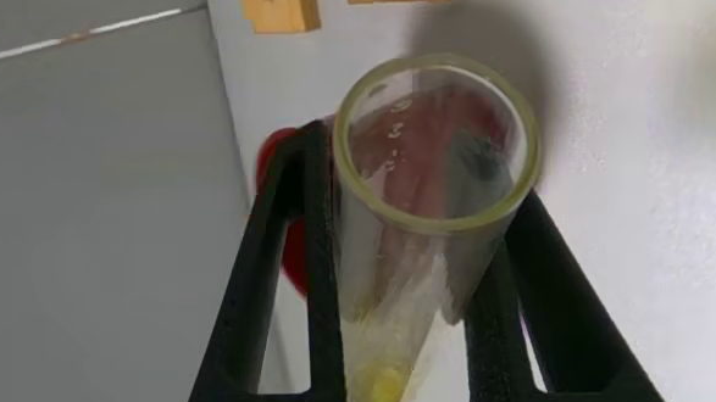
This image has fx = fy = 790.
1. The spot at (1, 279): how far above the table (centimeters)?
Approximately 16.7 centimetres.
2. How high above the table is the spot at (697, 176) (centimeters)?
Approximately 0.0 centimetres.
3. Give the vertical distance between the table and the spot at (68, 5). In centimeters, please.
Approximately 8.7 centimetres.
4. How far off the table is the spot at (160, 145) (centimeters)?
Approximately 5.4 centimetres.
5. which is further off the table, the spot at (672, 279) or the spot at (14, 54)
The spot at (14, 54).
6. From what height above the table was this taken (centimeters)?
Approximately 25.0 centimetres.
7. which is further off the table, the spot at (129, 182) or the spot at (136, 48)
The spot at (129, 182).
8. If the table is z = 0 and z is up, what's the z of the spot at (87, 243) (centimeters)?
Approximately 11.5 centimetres.
